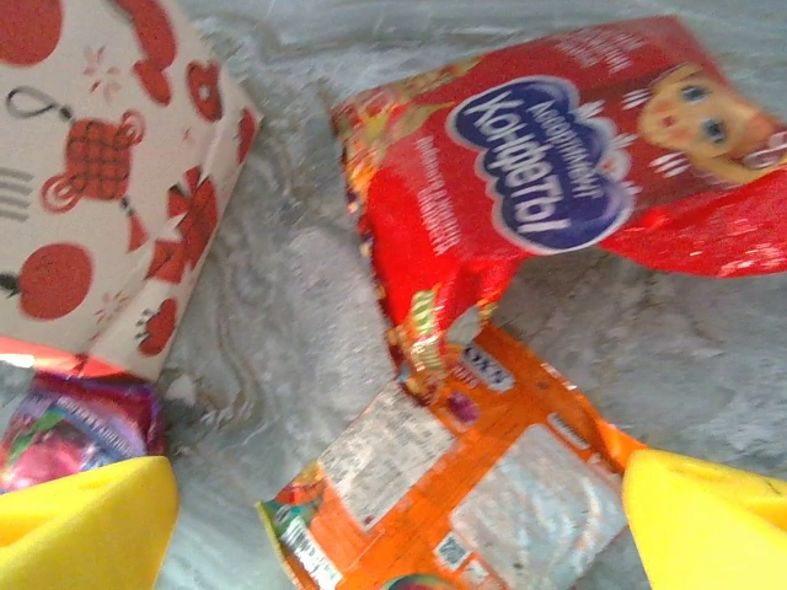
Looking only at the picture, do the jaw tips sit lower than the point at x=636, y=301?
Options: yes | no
yes
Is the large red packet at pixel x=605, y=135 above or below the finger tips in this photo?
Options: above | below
above
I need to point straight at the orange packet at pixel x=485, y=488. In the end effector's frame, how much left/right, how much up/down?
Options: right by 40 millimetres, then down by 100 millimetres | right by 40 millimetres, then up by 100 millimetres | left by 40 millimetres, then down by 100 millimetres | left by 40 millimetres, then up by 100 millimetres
right by 40 millimetres, then down by 100 millimetres
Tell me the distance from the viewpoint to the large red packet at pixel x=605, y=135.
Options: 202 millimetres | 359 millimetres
202 millimetres
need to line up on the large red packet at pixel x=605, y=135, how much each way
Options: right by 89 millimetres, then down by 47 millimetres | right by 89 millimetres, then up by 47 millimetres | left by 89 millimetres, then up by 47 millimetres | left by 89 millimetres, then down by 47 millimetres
right by 89 millimetres, then up by 47 millimetres
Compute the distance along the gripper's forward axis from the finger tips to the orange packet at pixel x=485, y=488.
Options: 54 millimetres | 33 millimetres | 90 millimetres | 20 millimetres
90 millimetres
